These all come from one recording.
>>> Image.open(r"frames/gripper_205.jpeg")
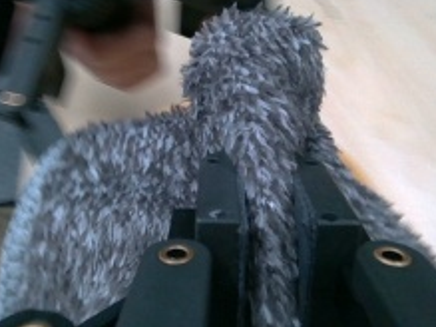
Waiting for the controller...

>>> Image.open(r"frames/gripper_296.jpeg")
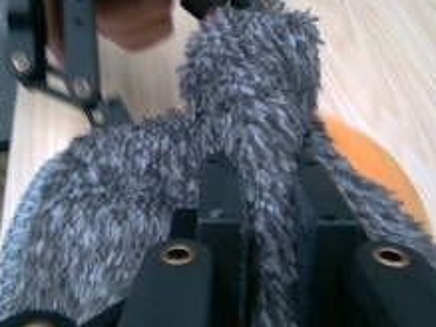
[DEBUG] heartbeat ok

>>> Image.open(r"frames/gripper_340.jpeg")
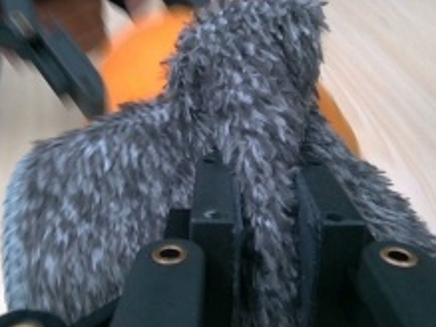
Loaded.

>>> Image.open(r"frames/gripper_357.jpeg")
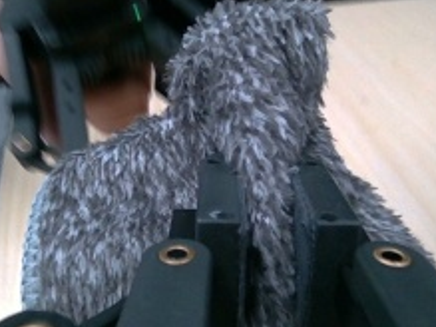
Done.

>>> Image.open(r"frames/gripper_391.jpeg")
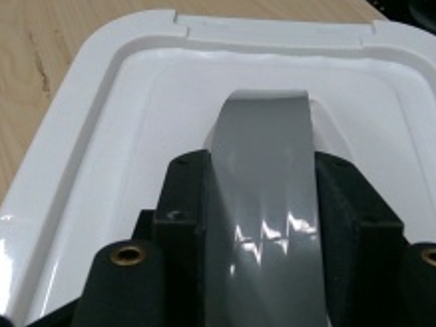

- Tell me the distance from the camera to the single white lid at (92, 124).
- Estimated at 159mm.
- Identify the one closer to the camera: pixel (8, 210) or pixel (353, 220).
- Pixel (353, 220), I think.
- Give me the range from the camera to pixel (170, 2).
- 449mm or so.
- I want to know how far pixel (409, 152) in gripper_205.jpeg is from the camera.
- The depth is 275mm.
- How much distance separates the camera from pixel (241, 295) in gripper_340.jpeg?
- Approximately 80mm.
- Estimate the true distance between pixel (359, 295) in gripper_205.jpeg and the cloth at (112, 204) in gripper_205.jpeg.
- Looks like 55mm.
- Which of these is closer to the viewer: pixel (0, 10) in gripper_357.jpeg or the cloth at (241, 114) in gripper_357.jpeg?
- the cloth at (241, 114) in gripper_357.jpeg
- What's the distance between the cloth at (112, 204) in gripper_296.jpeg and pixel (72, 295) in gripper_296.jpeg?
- That's roughly 20mm.
